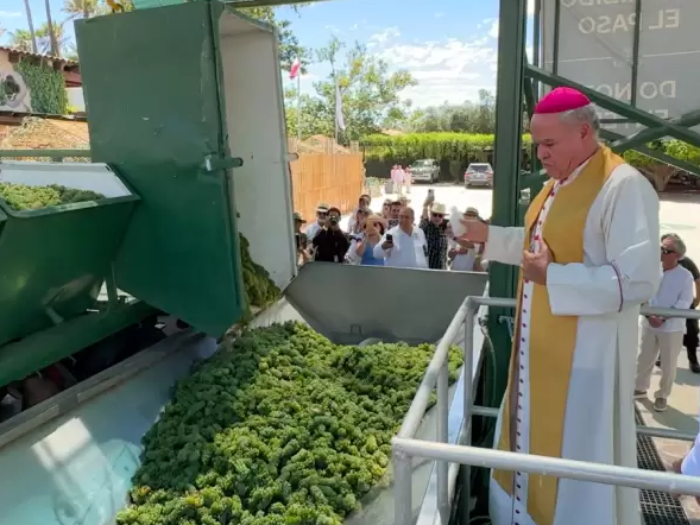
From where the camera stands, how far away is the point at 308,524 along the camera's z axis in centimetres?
254

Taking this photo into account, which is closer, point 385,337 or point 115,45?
point 115,45

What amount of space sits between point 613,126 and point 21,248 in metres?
3.59

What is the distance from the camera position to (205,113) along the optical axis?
11.3 ft

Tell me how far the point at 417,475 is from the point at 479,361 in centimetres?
109

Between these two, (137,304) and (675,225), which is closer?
(137,304)

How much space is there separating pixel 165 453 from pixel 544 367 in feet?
5.83

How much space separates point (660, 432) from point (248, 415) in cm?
194

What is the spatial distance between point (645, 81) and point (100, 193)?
3.38m

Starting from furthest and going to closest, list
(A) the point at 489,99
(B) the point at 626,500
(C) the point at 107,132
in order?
(A) the point at 489,99 > (C) the point at 107,132 > (B) the point at 626,500

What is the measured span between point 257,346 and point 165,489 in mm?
1249

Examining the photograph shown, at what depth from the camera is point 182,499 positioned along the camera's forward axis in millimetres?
2649

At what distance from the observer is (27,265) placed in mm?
2940

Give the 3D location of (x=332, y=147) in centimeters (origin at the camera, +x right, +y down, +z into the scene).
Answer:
(-79, -499, 2741)

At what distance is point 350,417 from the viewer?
10.5ft

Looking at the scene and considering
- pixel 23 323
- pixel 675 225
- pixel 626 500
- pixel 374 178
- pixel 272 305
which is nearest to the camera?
pixel 626 500

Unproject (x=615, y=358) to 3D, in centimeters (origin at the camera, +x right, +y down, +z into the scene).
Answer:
(102, 37, 250)

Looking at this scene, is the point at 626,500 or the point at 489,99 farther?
the point at 489,99

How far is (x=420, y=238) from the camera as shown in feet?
24.6

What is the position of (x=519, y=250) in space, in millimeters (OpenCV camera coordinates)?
(781, -60, 2959)

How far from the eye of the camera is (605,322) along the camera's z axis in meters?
2.47

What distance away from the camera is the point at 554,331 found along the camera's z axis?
2560 mm

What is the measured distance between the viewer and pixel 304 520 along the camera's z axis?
2.53 m
